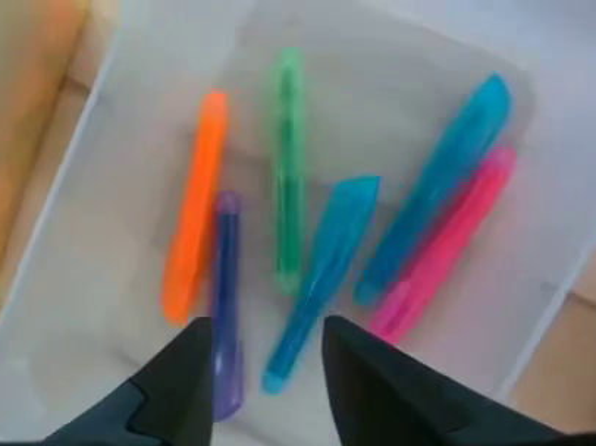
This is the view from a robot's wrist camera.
- Along the gripper's forward direction, how far do the fingertips have left to the translucent yellow bin at x=8, y=43 (millimetres)? Format: JSON
- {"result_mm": 88}
- How far ahead of your fingertips is the blue marker at x=347, y=214, counting only the way the gripper faces (millimetres)? Format: JSON
- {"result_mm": 71}
- lateral/vertical alignment correction for the slim green marker at x=288, y=71
(Unit: millimetres) Format: JSON Use signs: + is right and up.
- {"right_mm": 10, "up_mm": 59}
- How should I move, left or right, to get my gripper in line with the translucent yellow bin at x=8, y=43? Format: JSON
- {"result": "left"}
- What's the tool-frame vertical offset between the gripper's line and the blue marker at x=347, y=214 (millimetres)? Format: JSON Count up as positive.
- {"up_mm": 11}
- How far left or right should I steer the arm to line up with the blue marker at x=347, y=214 (millimetres)? Format: JSON Count right as positive.
- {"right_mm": 30}
